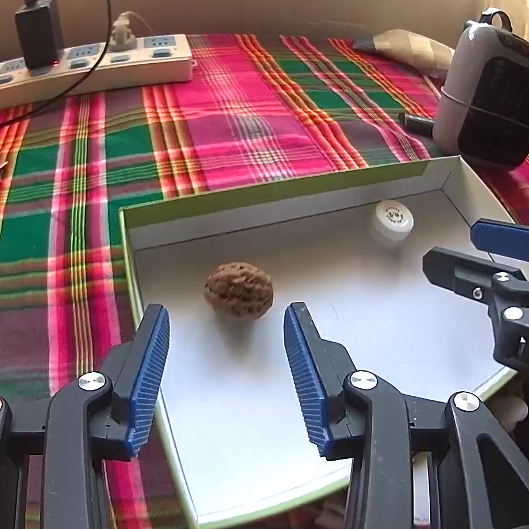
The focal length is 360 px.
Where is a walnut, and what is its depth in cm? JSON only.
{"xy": [239, 289], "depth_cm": 15.5}
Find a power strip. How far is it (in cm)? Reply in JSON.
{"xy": [162, 58], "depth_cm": 30.9}
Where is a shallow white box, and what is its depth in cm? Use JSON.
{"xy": [242, 458], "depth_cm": 12.9}
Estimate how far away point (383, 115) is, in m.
0.321
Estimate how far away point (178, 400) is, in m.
0.144
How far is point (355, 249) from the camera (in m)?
0.205
